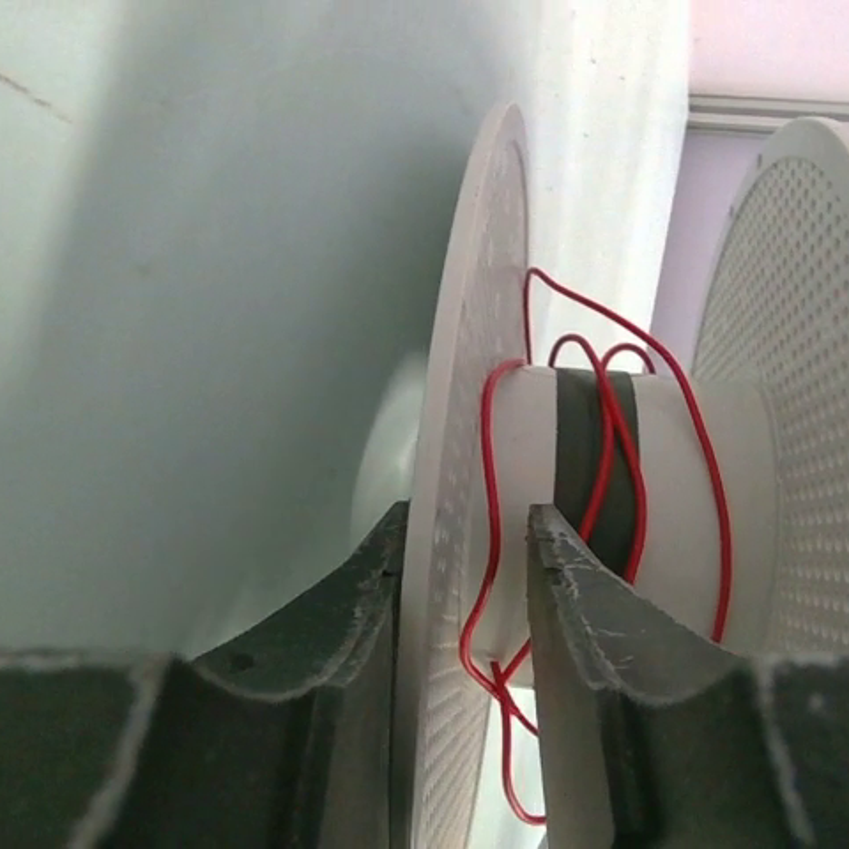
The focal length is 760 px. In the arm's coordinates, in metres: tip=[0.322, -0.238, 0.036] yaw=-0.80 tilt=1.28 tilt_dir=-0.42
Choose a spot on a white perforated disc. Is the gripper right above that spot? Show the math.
White perforated disc: at (809, 331)
Going straight down, the gripper lands at: (476, 522)
Error right in the image ~ 0.053 m
Error up in the image ~ 0.027 m
Image right, in the arm's axes = (cos(yaw), sin(yaw)) = (cos(-0.80), sin(-0.80)) = (0.697, -0.717)
Image up, in the arm's axes = (-sin(yaw), cos(yaw)) = (0.717, 0.697)
Move = error right * image right + error up * image up = 0.053 * (0.697, -0.717) + 0.027 * (0.717, 0.697) = (0.056, -0.019) m
Target = tip + move = (0.322, -0.238) + (0.056, -0.019) = (0.378, -0.257) m
Length of the move = sqrt(0.056**2 + (-0.019)**2) = 0.059 m
Lined up (within 0.02 m)? 0.059 >= 0.02, so no
